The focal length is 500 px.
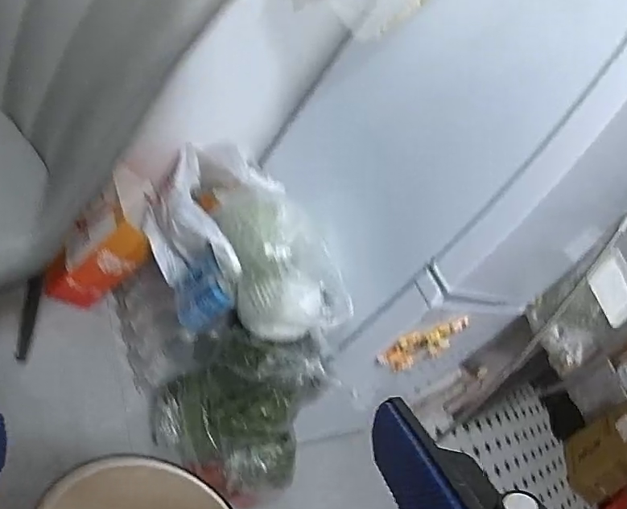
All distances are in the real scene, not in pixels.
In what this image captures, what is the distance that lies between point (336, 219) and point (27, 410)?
69.7 cm

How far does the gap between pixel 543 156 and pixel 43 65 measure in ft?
2.429

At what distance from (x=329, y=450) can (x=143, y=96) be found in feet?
3.472

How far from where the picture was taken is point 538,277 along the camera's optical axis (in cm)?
96.6

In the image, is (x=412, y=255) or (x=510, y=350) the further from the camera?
(x=510, y=350)

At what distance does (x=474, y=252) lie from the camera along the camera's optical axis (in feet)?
2.465

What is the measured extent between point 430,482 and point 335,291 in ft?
2.520

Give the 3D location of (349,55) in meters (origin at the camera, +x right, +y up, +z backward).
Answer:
(0.090, 0.402, -0.957)

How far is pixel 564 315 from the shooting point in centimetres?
125.8

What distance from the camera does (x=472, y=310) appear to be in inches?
35.98

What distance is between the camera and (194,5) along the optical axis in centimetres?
43.3

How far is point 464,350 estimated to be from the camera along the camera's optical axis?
1.121m

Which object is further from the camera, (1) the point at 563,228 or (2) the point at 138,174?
(2) the point at 138,174

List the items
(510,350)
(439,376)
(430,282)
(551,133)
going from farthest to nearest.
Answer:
1. (510,350)
2. (439,376)
3. (430,282)
4. (551,133)

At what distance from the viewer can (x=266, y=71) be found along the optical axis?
39.02 inches

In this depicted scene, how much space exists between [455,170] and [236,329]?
466 millimetres

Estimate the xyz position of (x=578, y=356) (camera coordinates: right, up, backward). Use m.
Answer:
(0.794, -0.278, -1.282)

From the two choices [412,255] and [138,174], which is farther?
[138,174]

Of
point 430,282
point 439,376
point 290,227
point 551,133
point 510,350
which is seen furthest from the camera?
point 510,350

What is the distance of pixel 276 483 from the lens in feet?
2.900

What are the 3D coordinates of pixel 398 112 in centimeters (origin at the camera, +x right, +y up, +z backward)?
(16.2, 25.2, -86.5)

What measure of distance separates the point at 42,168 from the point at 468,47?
0.703 m

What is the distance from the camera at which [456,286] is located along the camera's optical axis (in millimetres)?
783
